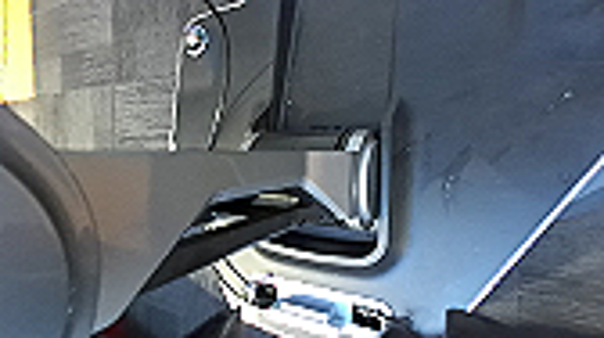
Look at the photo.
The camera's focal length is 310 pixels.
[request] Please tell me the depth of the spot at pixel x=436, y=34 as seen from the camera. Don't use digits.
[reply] forty centimetres
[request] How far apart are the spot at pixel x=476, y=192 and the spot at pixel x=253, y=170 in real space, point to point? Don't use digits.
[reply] twenty-nine centimetres
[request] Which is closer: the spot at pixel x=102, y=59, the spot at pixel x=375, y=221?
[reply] the spot at pixel x=375, y=221
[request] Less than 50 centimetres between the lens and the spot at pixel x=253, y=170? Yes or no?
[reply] yes
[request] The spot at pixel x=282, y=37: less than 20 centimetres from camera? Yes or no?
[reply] no
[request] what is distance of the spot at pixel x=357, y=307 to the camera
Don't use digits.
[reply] forty-three centimetres
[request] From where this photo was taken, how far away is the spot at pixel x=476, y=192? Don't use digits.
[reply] thirty-seven centimetres
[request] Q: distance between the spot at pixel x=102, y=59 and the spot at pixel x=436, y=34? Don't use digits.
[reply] one hundred eighteen centimetres
